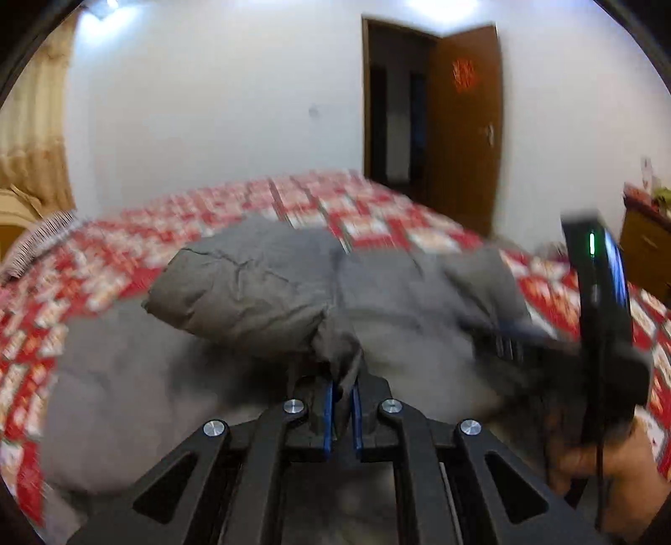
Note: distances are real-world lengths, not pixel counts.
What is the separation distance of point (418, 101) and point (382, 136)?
0.874 metres

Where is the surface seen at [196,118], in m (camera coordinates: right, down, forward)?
(-1.124, -1.336, 1.491)

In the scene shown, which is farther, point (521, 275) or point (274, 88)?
point (274, 88)

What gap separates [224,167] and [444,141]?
2062mm

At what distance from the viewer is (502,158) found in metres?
1.561

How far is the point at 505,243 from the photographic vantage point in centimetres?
179.4

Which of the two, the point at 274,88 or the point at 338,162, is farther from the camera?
the point at 338,162

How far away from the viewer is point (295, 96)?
164.2 centimetres

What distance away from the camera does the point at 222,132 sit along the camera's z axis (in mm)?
1629

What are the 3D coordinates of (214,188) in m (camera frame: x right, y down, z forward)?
(-0.569, -0.449, 1.025)

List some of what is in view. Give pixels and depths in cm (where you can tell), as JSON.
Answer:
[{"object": "brown door", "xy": [465, 125], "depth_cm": 176.7}, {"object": "wooden cabinet", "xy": [646, 247]}, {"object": "grey padded jacket", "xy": [235, 293]}]

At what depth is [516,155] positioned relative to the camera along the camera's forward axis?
57.07 inches

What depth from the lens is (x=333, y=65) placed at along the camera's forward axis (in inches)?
61.27

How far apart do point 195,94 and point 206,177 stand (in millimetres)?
754

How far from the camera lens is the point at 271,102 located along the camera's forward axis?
161.7 centimetres

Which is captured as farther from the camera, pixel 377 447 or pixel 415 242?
pixel 415 242

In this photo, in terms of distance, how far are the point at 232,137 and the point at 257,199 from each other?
1.424m

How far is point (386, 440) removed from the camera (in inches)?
2.59
